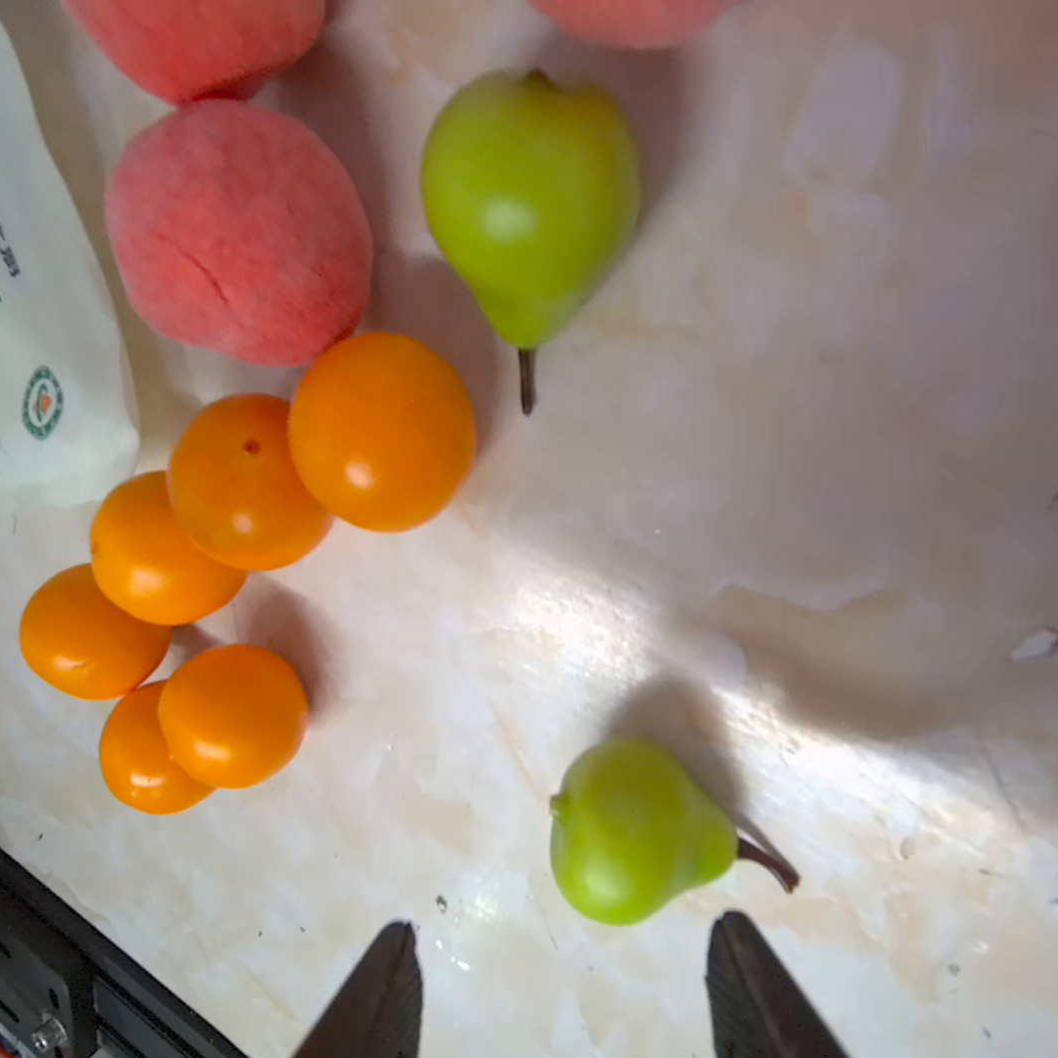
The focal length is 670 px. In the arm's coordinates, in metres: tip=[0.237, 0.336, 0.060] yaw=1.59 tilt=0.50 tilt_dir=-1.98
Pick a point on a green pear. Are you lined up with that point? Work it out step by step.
Green pear: pixel (632, 830)
Where the gripper would land: (612, 859)
Gap right in the picture ≈ 0.003 m
Gap up in the picture ≈ 0.004 m
Picture right, in the arm's axes = (cos(yaw), sin(yaw)) = (cos(1.59), sin(1.59)) = (-0.019, 1.000)
Picture up, in the arm's axes = (-sin(yaw), cos(yaw)) = (-1.000, -0.019)
Move = gap right × picture right + gap up × picture up = 0.003 × (-0.019, 1.000) + 0.004 × (-1.000, -0.019) = (-0.004, 0.003) m
New position = tip + move = (0.237, 0.336) + (-0.004, 0.003) = (0.233, 0.339) m
Distance to move = √((-0.004)² + 0.003²) = 0.005 m
Lined up (within 0.02 m)? 0.005 < 0.02, so yes
